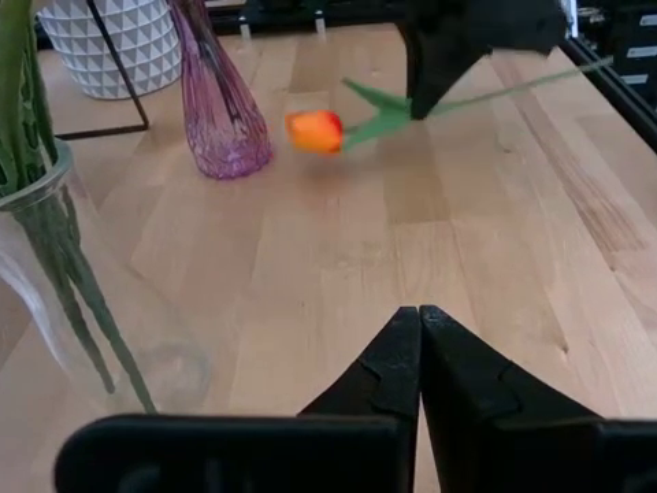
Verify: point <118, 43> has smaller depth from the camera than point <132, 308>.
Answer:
no
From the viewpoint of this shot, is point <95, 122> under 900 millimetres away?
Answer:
yes
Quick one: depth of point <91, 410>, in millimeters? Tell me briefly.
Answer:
Looks like 249 millimetres.
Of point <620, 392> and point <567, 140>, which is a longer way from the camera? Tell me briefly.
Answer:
Point <567, 140>, I'd say.
